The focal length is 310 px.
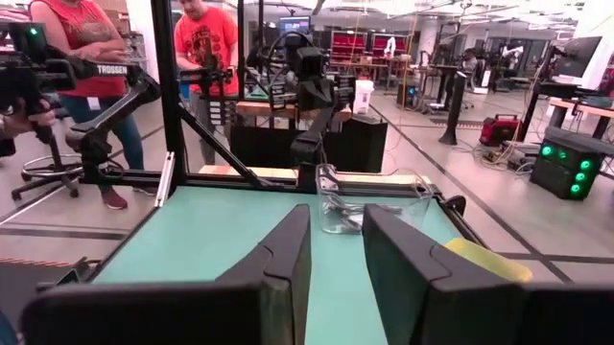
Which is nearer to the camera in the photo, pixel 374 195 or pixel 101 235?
pixel 374 195

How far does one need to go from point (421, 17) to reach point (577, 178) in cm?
345.0

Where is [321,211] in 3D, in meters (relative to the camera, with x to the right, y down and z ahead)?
(0.038, 0.100, 0.775)

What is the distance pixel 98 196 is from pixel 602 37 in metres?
4.923

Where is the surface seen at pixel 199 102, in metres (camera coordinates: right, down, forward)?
(-0.813, -0.522, 2.332)

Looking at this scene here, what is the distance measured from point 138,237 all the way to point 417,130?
4708 mm

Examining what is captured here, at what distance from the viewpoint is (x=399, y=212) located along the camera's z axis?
2.597 feet

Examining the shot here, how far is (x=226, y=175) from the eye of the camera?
0.931 metres

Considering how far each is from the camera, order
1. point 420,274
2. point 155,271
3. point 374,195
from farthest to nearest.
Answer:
point 374,195, point 155,271, point 420,274

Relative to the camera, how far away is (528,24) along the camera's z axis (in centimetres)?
466.0

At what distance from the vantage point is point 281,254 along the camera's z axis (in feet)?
0.225

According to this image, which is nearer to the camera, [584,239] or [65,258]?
[65,258]

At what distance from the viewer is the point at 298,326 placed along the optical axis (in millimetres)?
72

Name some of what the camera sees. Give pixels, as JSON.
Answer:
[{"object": "clear bin", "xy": [343, 213]}]

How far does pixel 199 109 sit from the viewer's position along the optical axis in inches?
92.72

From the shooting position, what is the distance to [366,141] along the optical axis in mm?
2912

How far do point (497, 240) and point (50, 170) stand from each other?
370.0 cm

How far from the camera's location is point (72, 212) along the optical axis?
2323 millimetres
